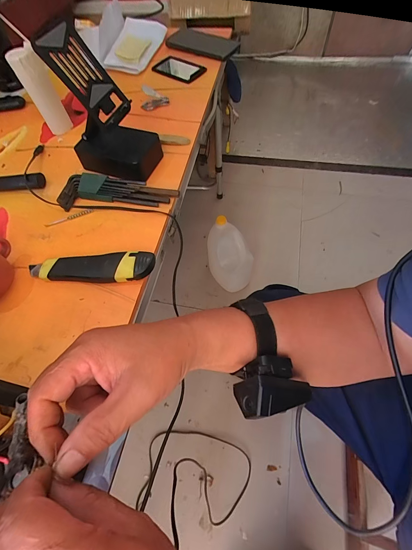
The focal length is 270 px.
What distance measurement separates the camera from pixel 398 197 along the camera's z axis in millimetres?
1009

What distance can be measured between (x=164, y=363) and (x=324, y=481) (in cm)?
68.3

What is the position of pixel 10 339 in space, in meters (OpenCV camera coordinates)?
(-0.222, 0.073, 0.310)

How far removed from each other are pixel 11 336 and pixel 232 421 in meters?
0.590

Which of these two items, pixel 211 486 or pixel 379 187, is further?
pixel 379 187

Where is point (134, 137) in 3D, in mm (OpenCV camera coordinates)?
(-111, -214, 425)

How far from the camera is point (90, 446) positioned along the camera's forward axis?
0.551 ft

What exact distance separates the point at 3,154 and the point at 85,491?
1.816 ft

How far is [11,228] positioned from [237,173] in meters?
0.967

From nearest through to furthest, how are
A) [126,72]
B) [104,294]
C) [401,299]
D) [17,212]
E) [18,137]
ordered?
[401,299] < [104,294] < [17,212] < [18,137] < [126,72]

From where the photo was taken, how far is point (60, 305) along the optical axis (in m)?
0.329

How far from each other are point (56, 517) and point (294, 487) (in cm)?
69.6

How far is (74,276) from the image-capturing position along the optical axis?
1.093 ft

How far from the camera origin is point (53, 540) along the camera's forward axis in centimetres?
12.0

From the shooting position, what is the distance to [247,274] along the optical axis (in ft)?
2.720

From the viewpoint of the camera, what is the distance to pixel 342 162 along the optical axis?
1.117m

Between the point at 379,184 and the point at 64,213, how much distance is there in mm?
1145

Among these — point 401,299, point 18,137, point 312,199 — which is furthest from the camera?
point 312,199

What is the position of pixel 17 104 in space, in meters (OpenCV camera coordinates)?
(-0.377, -0.340, 0.545)

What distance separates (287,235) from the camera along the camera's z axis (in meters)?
0.991

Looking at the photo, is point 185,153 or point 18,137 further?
point 18,137

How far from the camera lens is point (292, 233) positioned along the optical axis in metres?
0.996

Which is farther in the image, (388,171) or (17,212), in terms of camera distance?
(388,171)
